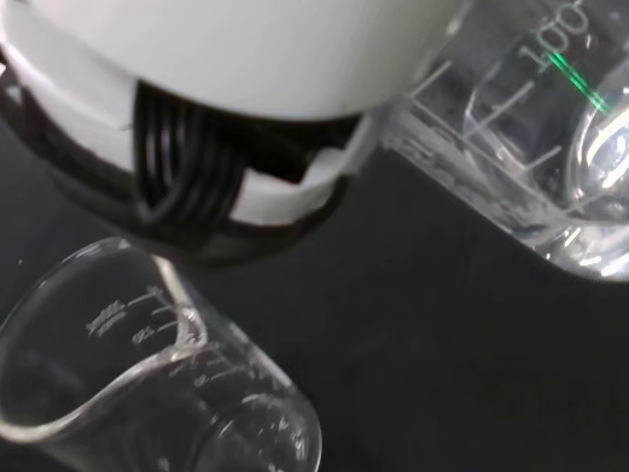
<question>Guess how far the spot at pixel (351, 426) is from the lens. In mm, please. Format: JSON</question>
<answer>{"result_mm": 267}</answer>
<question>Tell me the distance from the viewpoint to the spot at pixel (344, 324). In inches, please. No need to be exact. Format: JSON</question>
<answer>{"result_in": 12}</answer>
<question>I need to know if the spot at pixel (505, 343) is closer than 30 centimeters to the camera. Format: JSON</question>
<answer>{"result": true}</answer>
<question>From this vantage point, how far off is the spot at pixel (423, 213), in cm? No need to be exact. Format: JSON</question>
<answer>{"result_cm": 32}</answer>
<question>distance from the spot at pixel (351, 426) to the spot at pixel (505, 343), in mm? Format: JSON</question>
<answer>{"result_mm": 62}</answer>
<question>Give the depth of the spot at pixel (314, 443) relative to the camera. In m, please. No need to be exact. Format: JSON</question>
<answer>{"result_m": 0.27}</answer>
